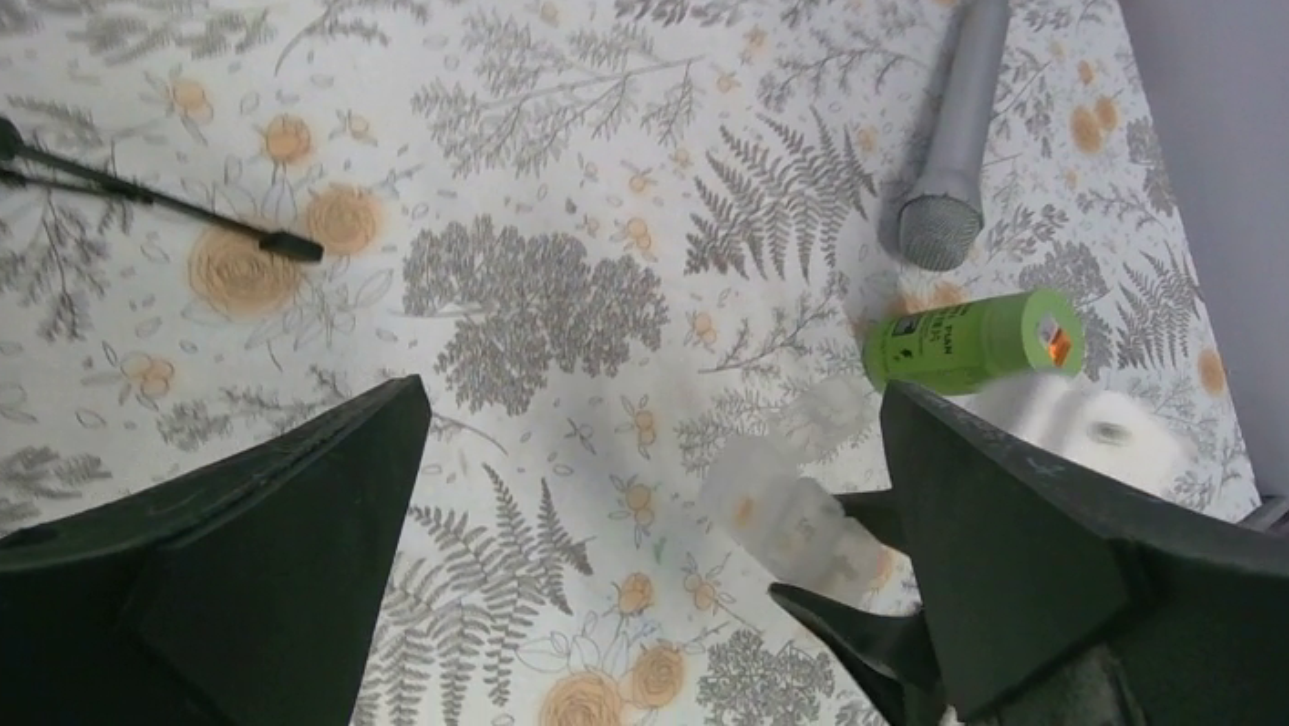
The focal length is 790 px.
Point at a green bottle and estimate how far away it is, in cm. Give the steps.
Location: (950, 347)
Opposite edges: (864, 366), (1081, 327)
Apparent span = sqrt((1081 - 864)^2 + (366 - 327)^2) = 220 px
True span: about 11.6 cm
Distance = focal length * true span / apparent span = 790 * 11.6 / 220 = 41.7 cm
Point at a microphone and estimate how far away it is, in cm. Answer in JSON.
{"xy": [939, 210], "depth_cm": 46.5}
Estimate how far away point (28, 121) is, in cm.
27.9
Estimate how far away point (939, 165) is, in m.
0.487
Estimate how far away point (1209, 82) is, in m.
0.683
